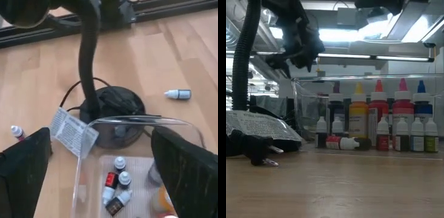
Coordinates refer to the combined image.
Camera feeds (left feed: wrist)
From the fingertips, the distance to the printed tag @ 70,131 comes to twenty-five centimetres.
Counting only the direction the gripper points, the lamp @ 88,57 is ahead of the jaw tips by eighteen centimetres.
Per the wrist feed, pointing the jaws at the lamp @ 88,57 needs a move up.
